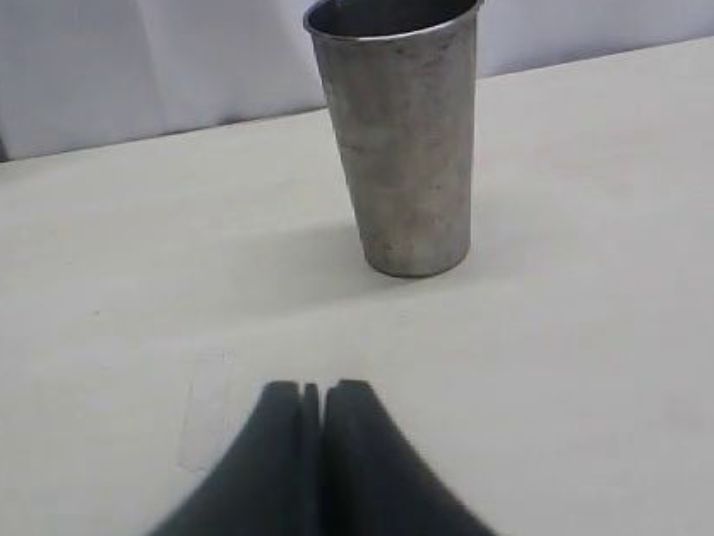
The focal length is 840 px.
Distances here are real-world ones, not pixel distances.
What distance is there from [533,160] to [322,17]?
19.0 centimetres

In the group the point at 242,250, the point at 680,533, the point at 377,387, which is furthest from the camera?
the point at 242,250

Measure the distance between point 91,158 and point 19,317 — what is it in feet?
0.70

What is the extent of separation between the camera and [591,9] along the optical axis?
2.216 feet

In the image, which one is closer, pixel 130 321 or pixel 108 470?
pixel 108 470

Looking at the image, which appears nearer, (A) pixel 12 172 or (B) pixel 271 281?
(B) pixel 271 281

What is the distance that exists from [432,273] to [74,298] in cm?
21.3

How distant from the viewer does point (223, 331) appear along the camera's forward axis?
1.484 ft

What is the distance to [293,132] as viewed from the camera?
652 mm

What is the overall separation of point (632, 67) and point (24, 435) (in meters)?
0.51

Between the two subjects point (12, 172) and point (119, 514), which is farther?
point (12, 172)

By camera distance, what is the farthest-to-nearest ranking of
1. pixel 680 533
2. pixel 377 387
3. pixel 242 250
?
pixel 242 250
pixel 377 387
pixel 680 533

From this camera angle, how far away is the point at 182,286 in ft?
1.62

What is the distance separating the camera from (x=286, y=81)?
0.67 meters

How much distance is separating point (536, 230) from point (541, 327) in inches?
3.56

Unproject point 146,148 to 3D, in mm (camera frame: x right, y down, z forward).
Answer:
(-168, -96, 668)

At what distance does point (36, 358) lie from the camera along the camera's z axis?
454mm

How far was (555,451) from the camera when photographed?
353 millimetres

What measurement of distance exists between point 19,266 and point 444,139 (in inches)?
11.50

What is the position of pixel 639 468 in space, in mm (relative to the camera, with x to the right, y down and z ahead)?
(111, 79, 340)

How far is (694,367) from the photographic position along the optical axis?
0.38m

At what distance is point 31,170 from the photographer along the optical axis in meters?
0.67

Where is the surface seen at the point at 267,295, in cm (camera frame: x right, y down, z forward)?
(-5.0, 1.5, 47.4)
